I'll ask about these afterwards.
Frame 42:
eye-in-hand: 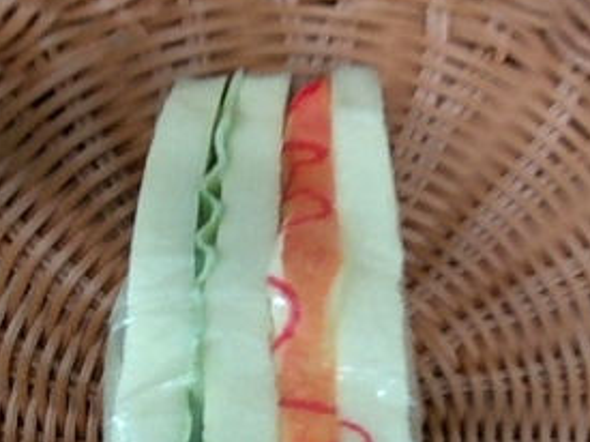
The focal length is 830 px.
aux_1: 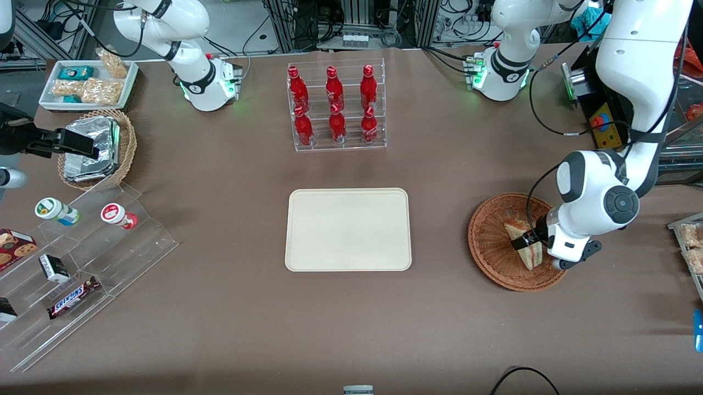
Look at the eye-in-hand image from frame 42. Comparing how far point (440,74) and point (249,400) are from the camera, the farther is point (440,74).
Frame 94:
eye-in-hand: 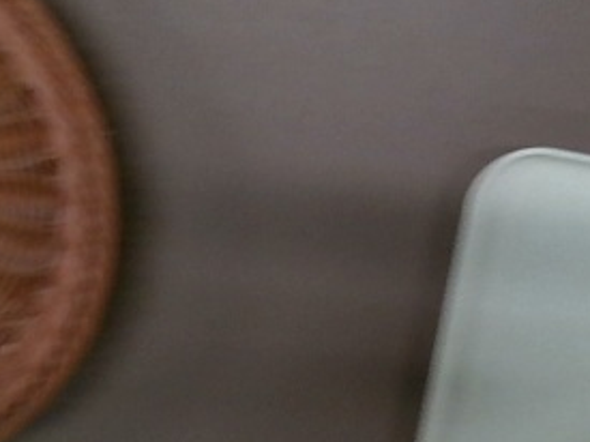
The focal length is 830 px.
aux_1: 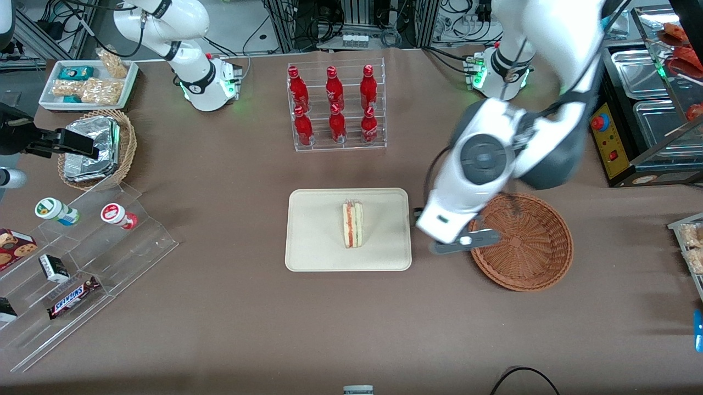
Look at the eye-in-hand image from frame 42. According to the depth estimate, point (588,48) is 18.8 cm from the camera.
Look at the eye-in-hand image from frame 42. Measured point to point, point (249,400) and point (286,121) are 6.5 cm apart.
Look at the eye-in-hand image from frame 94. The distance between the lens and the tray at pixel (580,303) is 42.0 cm.
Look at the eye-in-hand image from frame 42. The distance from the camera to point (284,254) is 15.1 cm.
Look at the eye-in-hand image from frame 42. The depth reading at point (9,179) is 20.5 cm.
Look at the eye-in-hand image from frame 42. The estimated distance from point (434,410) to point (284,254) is 8.4 cm.
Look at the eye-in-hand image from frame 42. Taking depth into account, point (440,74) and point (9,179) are 10.6 cm apart.
